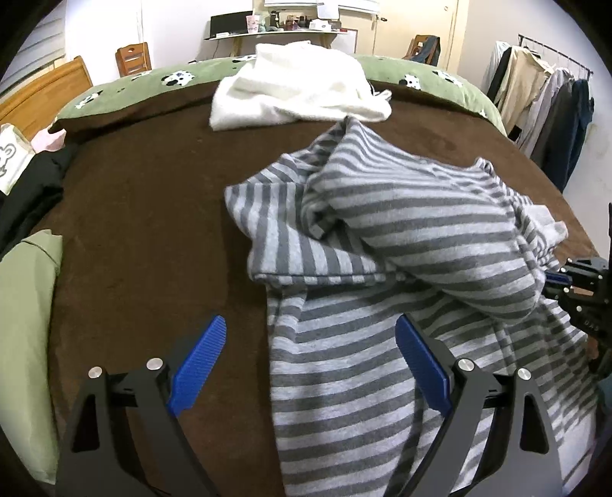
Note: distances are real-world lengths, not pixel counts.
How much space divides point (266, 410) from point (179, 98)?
783mm

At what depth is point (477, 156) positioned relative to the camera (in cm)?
41.2

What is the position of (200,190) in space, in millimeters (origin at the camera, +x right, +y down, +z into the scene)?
(-147, -87, 292)

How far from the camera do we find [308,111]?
0.42 metres

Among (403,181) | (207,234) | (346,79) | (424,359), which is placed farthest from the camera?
(346,79)

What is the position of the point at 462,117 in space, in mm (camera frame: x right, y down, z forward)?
(545, -481, 590)

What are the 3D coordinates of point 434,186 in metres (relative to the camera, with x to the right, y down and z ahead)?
(0.108, -0.058, 0.175)

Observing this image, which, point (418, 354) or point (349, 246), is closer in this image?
point (418, 354)

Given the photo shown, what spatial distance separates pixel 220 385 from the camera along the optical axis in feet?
0.46

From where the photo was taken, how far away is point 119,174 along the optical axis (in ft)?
1.10

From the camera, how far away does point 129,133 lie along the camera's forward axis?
47.0 cm

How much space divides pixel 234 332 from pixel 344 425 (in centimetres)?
10.4

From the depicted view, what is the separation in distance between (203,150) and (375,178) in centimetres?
32.5

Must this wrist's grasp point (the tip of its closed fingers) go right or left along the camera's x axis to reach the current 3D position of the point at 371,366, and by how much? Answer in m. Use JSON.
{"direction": "right", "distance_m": 0.045}

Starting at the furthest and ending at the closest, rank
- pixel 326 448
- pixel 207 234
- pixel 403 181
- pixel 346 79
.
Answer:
pixel 346 79, pixel 207 234, pixel 403 181, pixel 326 448

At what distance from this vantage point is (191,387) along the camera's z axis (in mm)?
69

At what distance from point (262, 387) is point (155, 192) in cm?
30.9

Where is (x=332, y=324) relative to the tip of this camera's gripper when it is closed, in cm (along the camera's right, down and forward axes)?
(2.0, 1.9, 4.2)

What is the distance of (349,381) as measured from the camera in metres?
0.14

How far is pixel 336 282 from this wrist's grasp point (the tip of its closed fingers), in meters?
0.05

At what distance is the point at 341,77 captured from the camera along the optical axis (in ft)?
1.38

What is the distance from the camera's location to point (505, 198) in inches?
8.91

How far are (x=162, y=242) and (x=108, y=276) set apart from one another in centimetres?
8.3

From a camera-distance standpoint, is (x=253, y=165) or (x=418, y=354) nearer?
(x=418, y=354)

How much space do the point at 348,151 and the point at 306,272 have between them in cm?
12.7

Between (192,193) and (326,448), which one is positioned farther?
(192,193)

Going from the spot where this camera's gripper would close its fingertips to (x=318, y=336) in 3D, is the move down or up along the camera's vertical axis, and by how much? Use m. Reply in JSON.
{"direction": "down", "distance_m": 0.025}
